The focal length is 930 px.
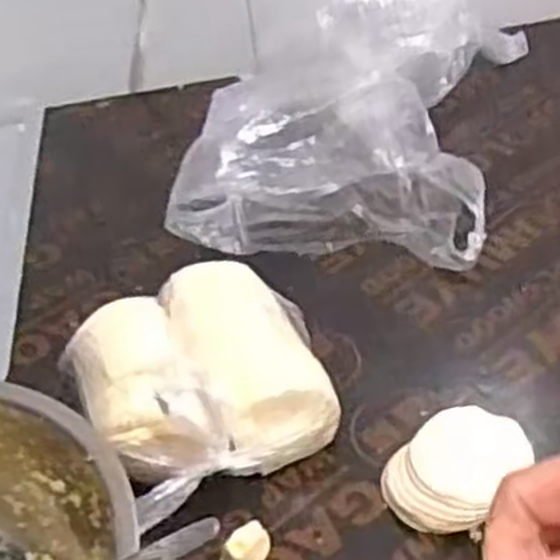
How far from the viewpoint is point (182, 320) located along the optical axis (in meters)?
0.527

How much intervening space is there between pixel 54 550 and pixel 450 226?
332mm

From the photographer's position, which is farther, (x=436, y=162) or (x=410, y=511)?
(x=436, y=162)

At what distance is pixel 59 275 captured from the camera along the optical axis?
664 millimetres

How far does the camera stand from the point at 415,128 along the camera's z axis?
0.659 metres

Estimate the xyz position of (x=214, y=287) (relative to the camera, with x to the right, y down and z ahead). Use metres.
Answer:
(-0.037, 0.005, 0.543)

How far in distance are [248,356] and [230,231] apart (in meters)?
0.181

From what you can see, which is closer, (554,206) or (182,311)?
(182,311)

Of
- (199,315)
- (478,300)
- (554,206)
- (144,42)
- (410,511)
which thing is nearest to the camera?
(410,511)

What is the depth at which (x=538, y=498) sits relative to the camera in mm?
329

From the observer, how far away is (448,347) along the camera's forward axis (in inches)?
22.43

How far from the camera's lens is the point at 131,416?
481 mm

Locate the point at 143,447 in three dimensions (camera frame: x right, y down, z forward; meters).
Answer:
(-0.069, 0.085, 0.477)

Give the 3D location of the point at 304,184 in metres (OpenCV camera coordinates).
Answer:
(0.018, -0.065, 0.649)

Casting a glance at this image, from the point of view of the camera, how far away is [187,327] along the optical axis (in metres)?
0.522

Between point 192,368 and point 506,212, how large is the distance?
0.284m

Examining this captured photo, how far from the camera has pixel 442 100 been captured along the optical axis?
30.81 inches

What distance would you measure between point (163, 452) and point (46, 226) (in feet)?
0.924

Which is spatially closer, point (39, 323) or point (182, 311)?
point (182, 311)

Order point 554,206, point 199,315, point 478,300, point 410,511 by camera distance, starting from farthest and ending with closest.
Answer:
point 554,206
point 478,300
point 199,315
point 410,511

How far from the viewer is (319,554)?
18.41 inches

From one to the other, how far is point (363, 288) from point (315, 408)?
0.479 feet

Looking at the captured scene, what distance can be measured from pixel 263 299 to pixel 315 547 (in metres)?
0.144
